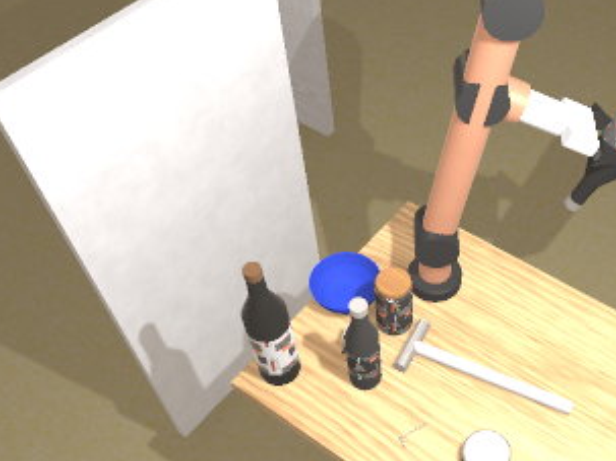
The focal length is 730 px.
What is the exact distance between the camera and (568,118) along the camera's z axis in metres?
1.108

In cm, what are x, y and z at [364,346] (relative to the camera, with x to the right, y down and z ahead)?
(9.6, 19.5, 121.8)

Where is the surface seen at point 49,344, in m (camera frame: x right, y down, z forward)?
(-0.731, 0.334, 2.254)

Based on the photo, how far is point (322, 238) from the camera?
2407 millimetres

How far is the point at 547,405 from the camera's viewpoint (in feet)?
4.074

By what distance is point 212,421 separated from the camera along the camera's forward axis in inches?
79.54

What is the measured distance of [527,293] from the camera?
4.669ft

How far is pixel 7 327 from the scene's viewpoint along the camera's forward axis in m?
2.310

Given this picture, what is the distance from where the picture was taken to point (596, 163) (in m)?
1.108

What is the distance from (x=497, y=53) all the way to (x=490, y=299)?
0.574 m

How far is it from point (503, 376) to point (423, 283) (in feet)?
0.828

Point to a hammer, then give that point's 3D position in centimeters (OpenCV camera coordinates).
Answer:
(474,370), at (30.4, 25.7, 129.7)

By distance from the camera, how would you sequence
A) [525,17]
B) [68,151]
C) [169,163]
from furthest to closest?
[169,163]
[68,151]
[525,17]

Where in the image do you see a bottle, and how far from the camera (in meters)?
(362, 348), 1.220 meters

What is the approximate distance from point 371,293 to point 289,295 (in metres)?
0.664

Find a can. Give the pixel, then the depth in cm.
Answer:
(486,455), 117.5 cm

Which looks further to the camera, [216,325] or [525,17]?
[216,325]

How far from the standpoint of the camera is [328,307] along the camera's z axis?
4.566 feet

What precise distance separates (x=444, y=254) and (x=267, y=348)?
0.362 m
